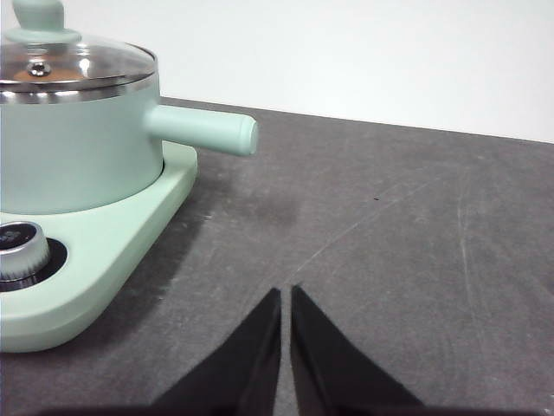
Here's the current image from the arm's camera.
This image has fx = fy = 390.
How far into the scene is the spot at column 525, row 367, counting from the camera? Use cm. 26.9 centimetres.
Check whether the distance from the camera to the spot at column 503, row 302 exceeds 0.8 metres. No.
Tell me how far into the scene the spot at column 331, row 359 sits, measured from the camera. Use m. 0.079 metres.
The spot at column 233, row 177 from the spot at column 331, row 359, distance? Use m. 0.408 metres.
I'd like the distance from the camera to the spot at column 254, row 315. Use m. 0.100 metres.
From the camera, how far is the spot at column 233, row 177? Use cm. 47.6 centimetres.
